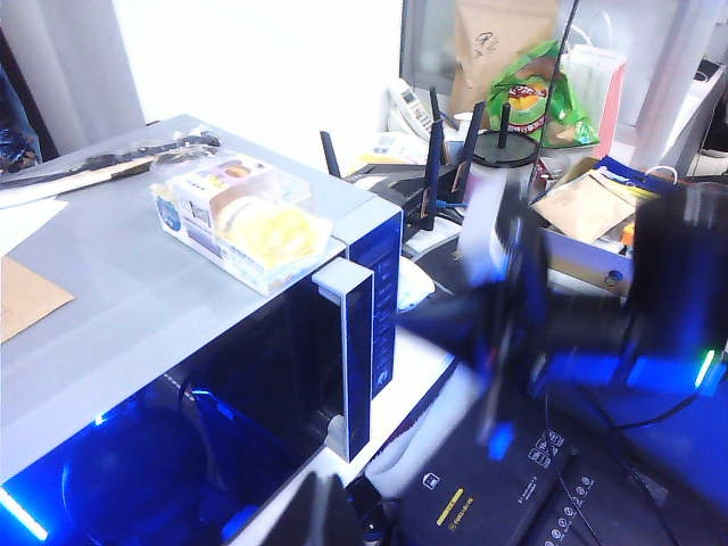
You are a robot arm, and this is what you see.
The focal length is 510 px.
pixel x=229, y=80/pixel x=478, y=366 closer to camera = pixel x=478, y=366
estimated 3D distance, pixel x=428, y=113 to pixel x=478, y=366 (inches) = 34
estimated depth of pixel x=82, y=222 (inches) = 17
farther from camera (pixel x=428, y=113 vs pixel x=654, y=250) = pixel x=428, y=113
pixel x=559, y=406 distance from lens (inches) = 35
pixel x=496, y=19 distance from lens (inches) = 40
straight-line distance pixel x=82, y=222 to pixel x=229, y=80 (inches) = 17
distance between pixel x=654, y=250 and pixel x=559, y=406 (inches) = 27
